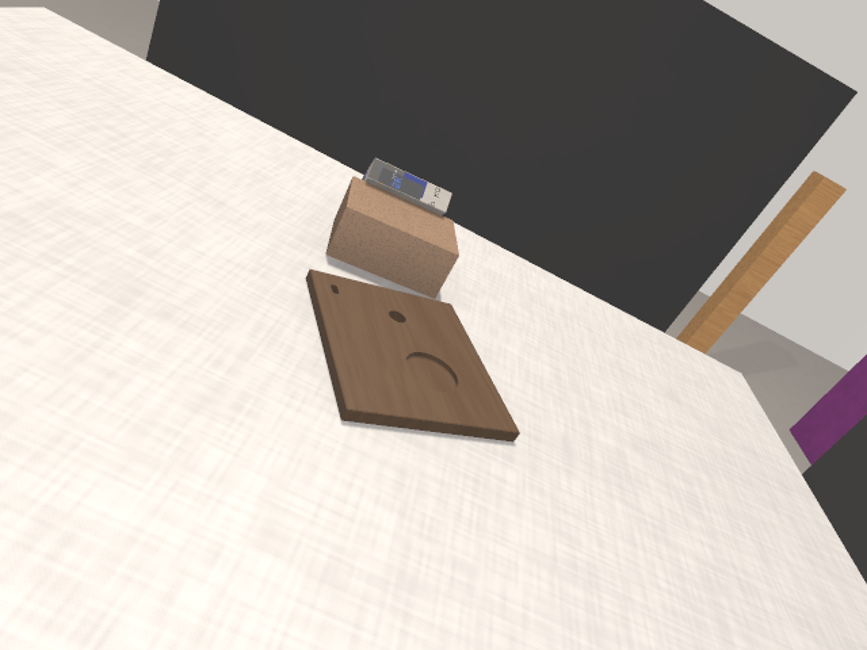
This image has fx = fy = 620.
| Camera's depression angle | 27 degrees |
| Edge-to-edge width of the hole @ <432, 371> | 3.6 cm |
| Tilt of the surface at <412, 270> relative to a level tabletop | 90 degrees |
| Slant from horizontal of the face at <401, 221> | 0 degrees |
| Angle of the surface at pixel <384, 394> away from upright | 90 degrees |
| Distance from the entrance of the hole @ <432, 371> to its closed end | 0.3 cm |
